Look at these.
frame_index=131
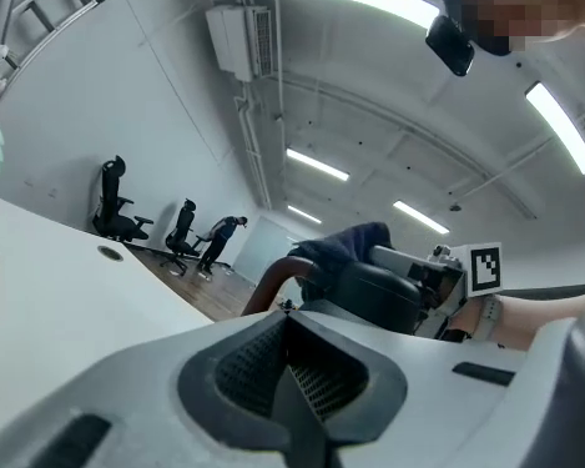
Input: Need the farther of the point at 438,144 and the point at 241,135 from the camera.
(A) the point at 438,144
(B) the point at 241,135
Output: (B)
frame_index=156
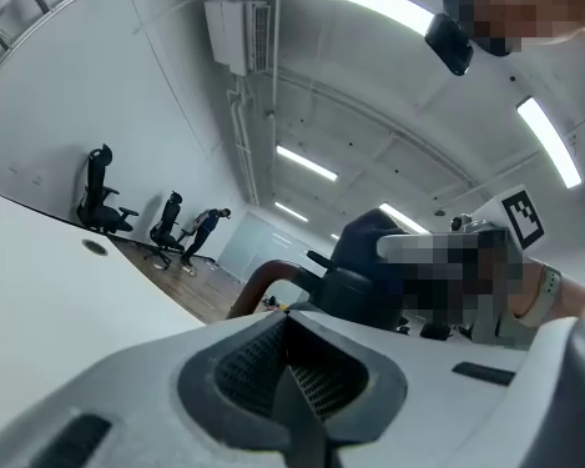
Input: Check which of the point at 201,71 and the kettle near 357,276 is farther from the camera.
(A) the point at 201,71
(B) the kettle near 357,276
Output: (A)
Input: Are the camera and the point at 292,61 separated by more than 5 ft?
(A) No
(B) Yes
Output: (B)
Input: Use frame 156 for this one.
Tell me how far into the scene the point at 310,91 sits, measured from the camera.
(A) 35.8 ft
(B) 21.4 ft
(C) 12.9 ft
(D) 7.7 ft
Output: (D)
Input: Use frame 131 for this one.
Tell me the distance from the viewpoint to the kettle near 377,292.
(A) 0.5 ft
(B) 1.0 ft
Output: (A)
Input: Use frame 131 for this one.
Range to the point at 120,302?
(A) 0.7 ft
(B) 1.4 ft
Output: (A)
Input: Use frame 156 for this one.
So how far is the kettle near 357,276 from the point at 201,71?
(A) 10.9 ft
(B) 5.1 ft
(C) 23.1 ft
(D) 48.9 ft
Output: (A)
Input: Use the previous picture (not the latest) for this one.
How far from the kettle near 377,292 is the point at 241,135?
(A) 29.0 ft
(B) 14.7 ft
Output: (B)
